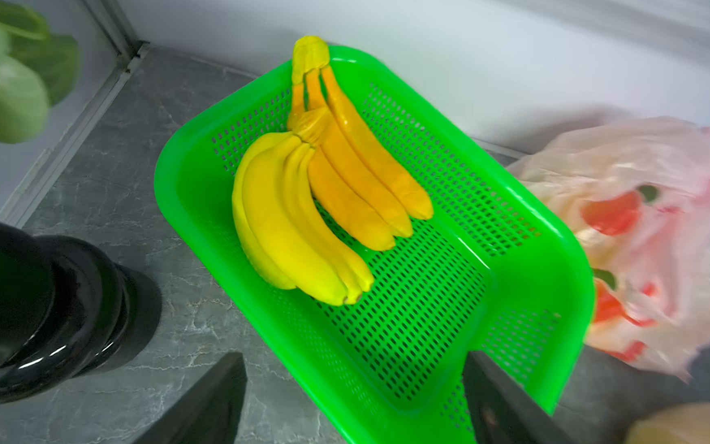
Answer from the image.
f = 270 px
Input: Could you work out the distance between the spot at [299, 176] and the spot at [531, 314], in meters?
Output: ~0.270m
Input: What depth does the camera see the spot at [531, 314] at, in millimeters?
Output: ~282mm
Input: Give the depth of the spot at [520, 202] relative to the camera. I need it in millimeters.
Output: ~278mm
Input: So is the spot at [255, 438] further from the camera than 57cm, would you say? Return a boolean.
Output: False
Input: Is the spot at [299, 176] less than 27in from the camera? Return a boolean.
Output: True
